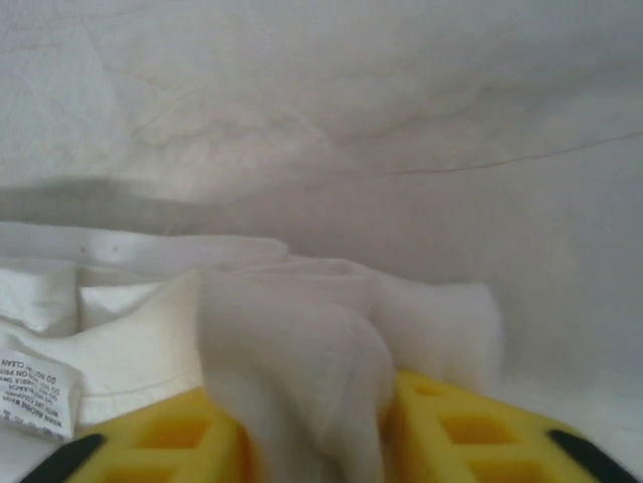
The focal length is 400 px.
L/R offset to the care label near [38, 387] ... 82 millimetres left
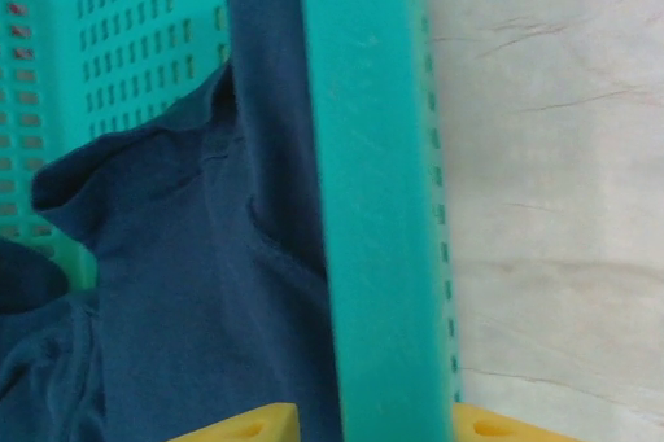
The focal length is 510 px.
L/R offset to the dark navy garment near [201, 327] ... 62 millimetres left
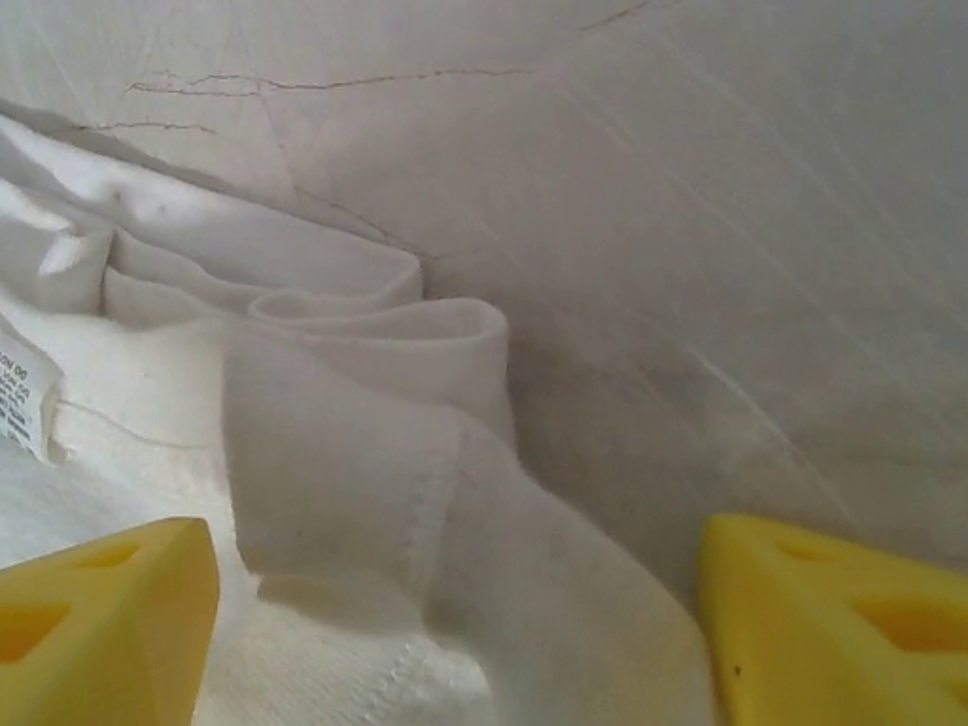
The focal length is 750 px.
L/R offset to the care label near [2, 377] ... 80 millimetres left
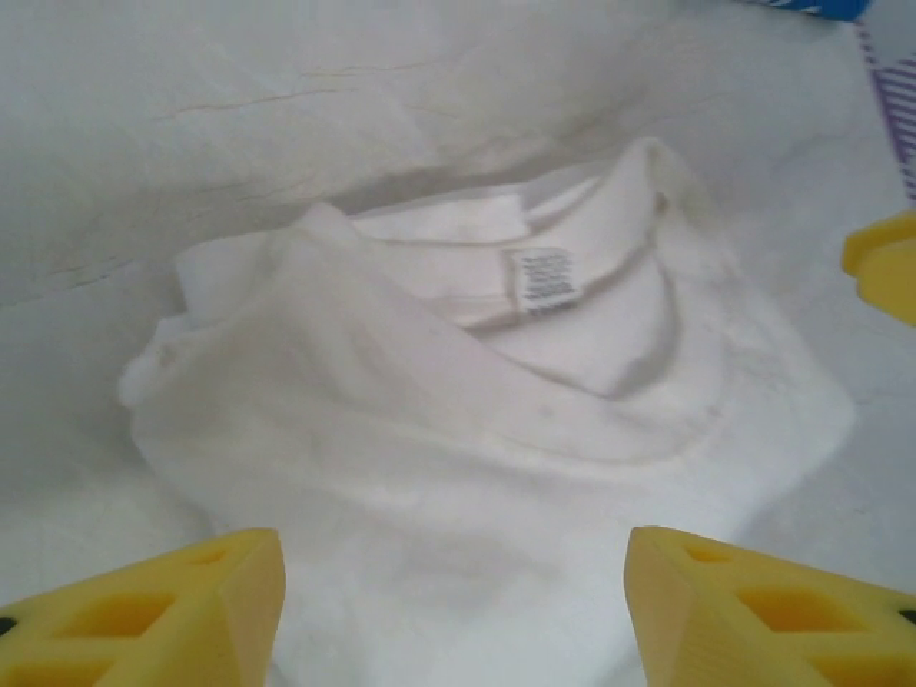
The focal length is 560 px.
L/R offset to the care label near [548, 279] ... 34 millimetres right
